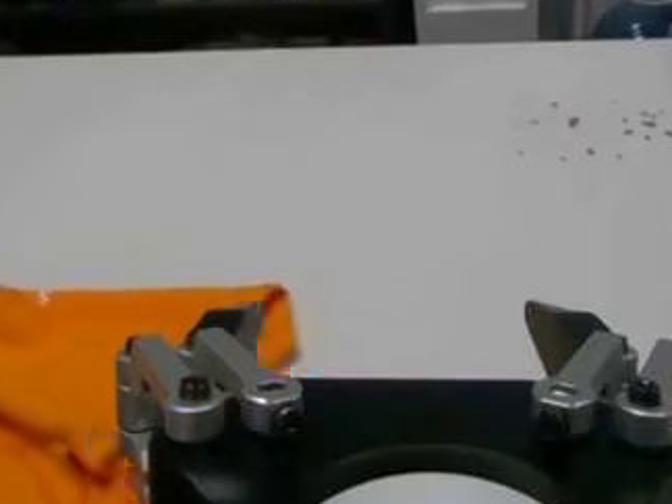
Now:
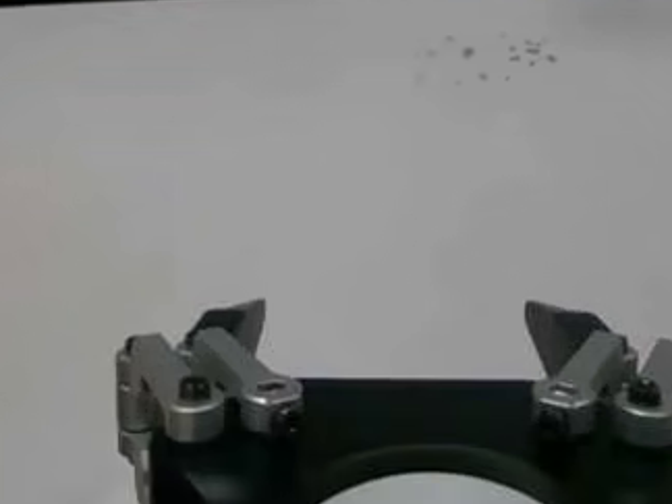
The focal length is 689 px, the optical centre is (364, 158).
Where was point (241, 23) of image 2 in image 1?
[337, 78]
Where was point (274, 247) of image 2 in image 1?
[364, 344]
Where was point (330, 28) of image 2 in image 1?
[428, 86]
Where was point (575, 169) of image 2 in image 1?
out of view
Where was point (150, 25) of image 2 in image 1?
[246, 78]
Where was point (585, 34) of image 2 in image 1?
out of view
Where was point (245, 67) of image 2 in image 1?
[340, 129]
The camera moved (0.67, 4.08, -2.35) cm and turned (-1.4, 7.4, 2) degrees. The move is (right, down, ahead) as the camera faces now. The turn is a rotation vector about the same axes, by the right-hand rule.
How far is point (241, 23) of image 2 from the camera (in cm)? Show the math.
Same point in image 1: (337, 78)
Lens distortion: small
Without the rotation = (337, 78) rotated by (1.4, -7.4, -2) degrees = (244, 62)
Disparity in y = 62 - 23 = 39 px
Pixels from centre = 62 - 158 = -96 px
Depth = (focal length * move down - pixels from centre * move ahead) / disparity = (689 * 4.08 - (-96) * (-2.35)) / 39 = (2811.12 - 225.6) / 39 = 2585.52 / 39 = 66.3 cm
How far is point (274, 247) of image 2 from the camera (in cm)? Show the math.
Same point in image 1: (364, 344)
Lens distortion: small
Without the rotation = (364, 344) rotated by (1.4, -7.4, -2) degrees = (281, 329)
Disparity in y = 329 - 247 = 82 px
Pixels from centre = 329 - 158 = 171 px
Depth = (focal length * move down - pixels from centre * move ahead) / disparity = (689 * 4.08 - 171 * (-2.35)) / 82 = (2811.12 - (-401.85)) / 82 = 3212.97 / 82 = 39.2 cm
